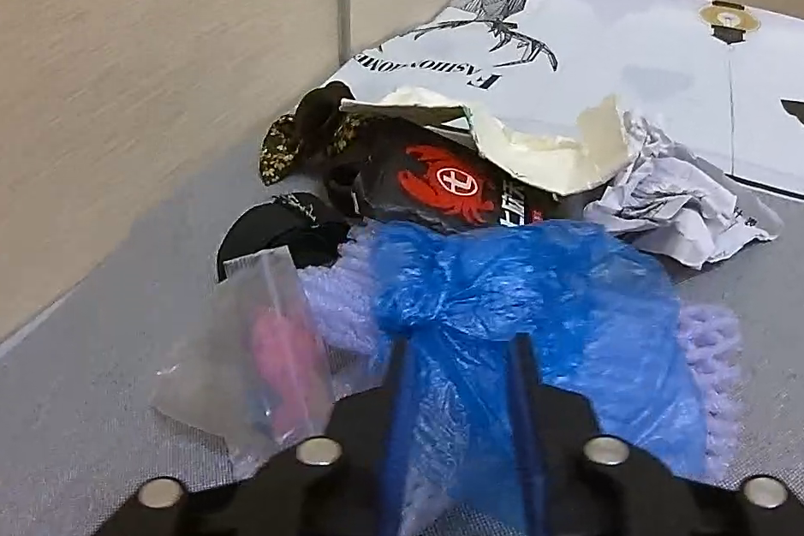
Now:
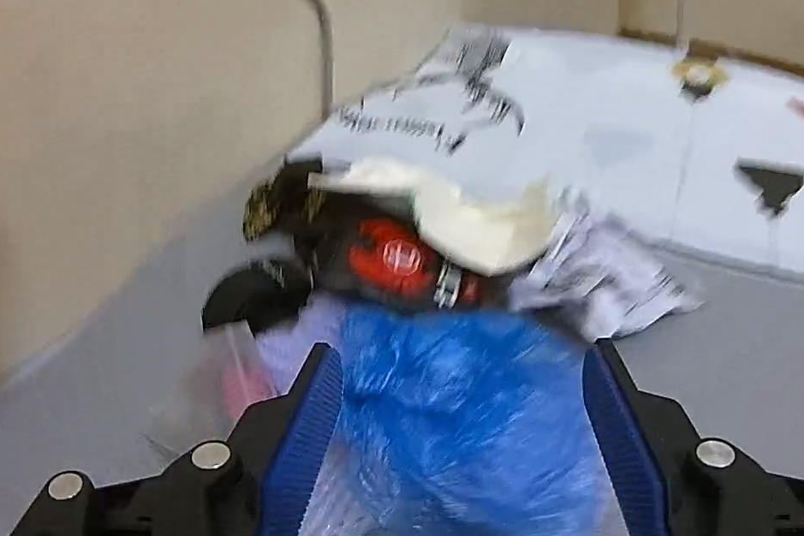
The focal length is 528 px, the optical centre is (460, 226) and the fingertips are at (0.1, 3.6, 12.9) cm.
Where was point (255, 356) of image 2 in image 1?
[297, 297]
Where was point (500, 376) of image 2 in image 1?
[570, 301]
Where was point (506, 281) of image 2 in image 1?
[576, 206]
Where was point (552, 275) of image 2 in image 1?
[627, 199]
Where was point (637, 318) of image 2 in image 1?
[723, 244]
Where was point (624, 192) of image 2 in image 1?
[676, 126]
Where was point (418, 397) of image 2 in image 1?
[480, 327]
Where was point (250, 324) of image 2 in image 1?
[291, 254]
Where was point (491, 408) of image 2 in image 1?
[564, 338]
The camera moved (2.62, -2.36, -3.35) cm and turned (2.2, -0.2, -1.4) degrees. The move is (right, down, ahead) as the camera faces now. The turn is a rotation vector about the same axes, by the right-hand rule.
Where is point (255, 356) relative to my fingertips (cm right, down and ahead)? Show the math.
In image 1: (297, 297)
Lens distortion: too large to triangulate
Depth by eye ≈ 16.8 cm
Right of the camera ≈ -7.1 cm
Down from the camera ≈ 4.5 cm
Offset = (right, down, depth) - fingertips = (-7.1, 4.5, 16.8) - (0.1, 3.6, 12.9) = (-7.2, 0.9, 3.9) cm
Between the fingers? no
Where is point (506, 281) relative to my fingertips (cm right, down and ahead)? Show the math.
In image 1: (576, 206)
Lens distortion: small
Corrected for the turn = (576, 206) rotated by (-2.2, 0.2, 1.4) degrees = (578, 229)
Disparity in x = 578 - 506 = 72 px
Pixels from centre = 578 - 460 = 118 px
Depth = (focal length × move right - pixels from centre × move ahead) / disparity = (528 × 2.62 - 118 × (-3.35)) / 72 = (1383.36 - (-395.3)) / 72 = 1778.66 / 72 = 24.7 cm
Right of the camera = (x - centre x) × depth / focal length = (506 - 460) × 24.7 / 528 = 2.2 cm
Down from the camera = (y - centre y) × depth / focal length = (281 - 226) × 24.7 / 528 = 2.6 cm
Offset = (right, down, depth) - fingertips = (2.2, 2.6, 24.7) - (0.1, 3.6, 12.9) = (2.1, -1.0, 11.8) cm
Between the fingers? no
